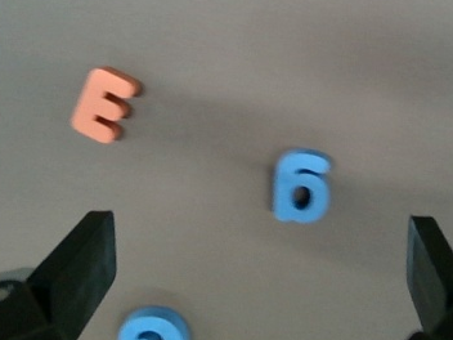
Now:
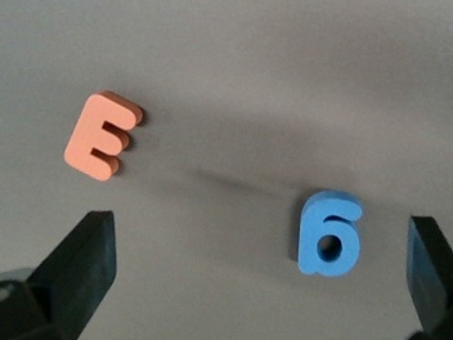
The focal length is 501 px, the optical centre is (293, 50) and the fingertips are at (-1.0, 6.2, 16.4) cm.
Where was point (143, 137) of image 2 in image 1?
[141, 106]
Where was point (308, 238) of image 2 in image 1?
[282, 189]
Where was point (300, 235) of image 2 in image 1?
[275, 187]
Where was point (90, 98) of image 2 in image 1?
[92, 71]
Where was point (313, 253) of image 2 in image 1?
[287, 202]
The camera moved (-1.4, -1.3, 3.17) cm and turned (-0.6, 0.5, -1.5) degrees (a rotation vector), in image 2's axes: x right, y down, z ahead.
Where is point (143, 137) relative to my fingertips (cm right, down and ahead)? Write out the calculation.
Same point in image 1: (141, 106)
Lens distortion: small
Without the rotation = (141, 106) rotated by (0.6, -0.5, 1.5) degrees = (135, 97)
Disparity in y = 97 − 137 = -40 px
Pixels from centre = 97 − 50 = 47 px
Depth = (focal length × move down − pixels from centre × move ahead) / disparity = (501 × (-1.3) − 47 × 3.17) / (-40) = (-651.3 − 148.99) / (-40) = -800.29 / (-40) = 20.0 cm
Right of the camera = (x − centre x) × depth / focal length = (143 − 293) × 20.0 / 501 = -6.0 cm
Down from the camera = (y − centre y) × depth / focal length = (137 − 50) × 20.0 / 501 = 3.5 cm
From the fingertips = (right, down, depth) − fingertips = (-6.0, 3.5, 20.0) − (-1.0, 6.2, 16.4) = (-5.0, -2.7, 3.6) cm
If I closed now, would that point be between the fingertips? no
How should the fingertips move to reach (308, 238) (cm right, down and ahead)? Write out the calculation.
Same point in image 1: (282, 189)
Lens distortion: small
Without the rotation = (282, 189) rotated by (0.6, -0.5, 1.5) degrees = (274, 183)
Disparity in y = 183 − 238 = -55 px
Pixels from centre = 183 − 50 = 133 px
Depth = (focal length × move down − pixels from centre × move ahead) / disparity = (501 × (-1.3) − 133 × 3.17) / (-55) = (-651.3 − 421.61) / (-55) = -1072.91 / (-55) = 19.5 cm
Right of the camera = (x − centre x) × depth / focal length = (308 − 293) × 19.5 / 501 = 0.6 cm
Down from the camera = (y − centre y) × depth / focal length = (238 − 50) × 19.5 / 501 = 7.3 cm
From the fingertips = (right, down, depth) − fingertips = (0.6, 7.3, 19.5) − (-1.0, 6.2, 16.4) = (1.6, 1.1, 3.1) cm
If I closed now, would that point be between the fingertips? no
